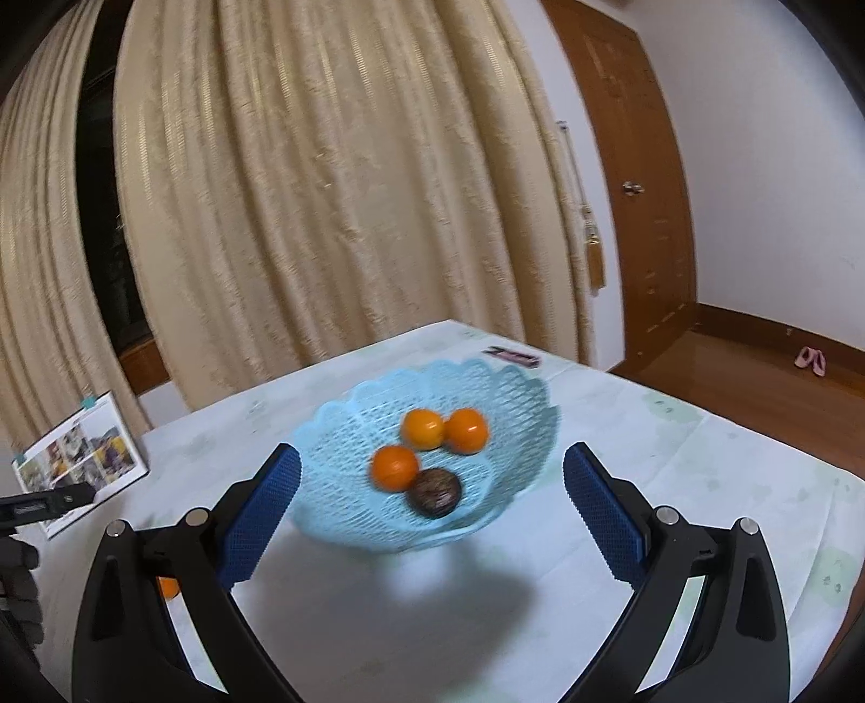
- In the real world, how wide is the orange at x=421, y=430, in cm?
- about 3.8 centimetres
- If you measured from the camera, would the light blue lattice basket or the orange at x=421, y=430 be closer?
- the light blue lattice basket
